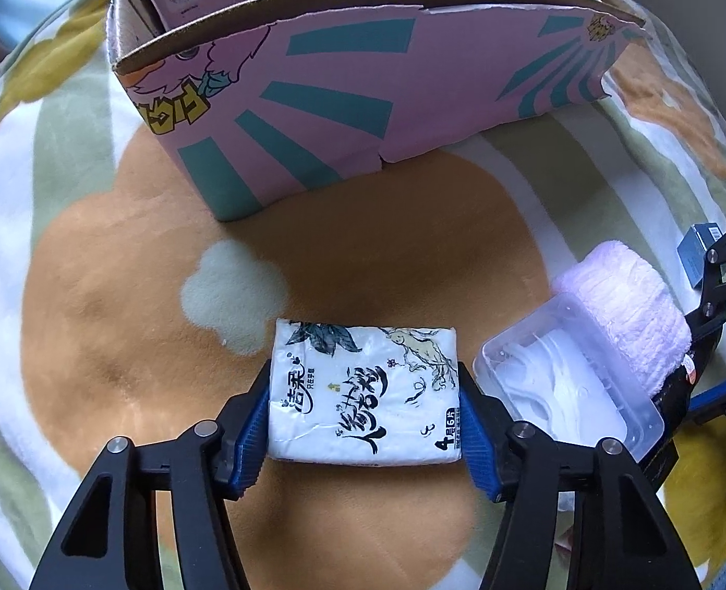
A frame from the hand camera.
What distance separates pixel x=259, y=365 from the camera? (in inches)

4.7 in

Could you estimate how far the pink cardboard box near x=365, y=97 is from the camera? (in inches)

3.9 in

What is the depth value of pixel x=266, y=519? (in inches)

3.9 in

